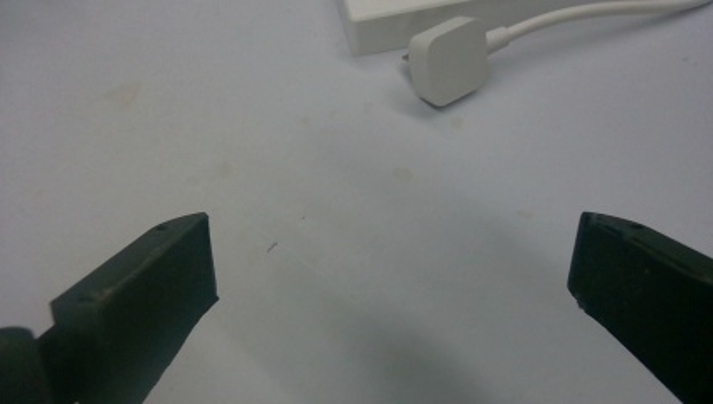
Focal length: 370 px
Q: What's the grasp width for the plug?
A: 4.0 cm
Q: Estimate how far from the lens the power strip is.
A: 20.0 cm
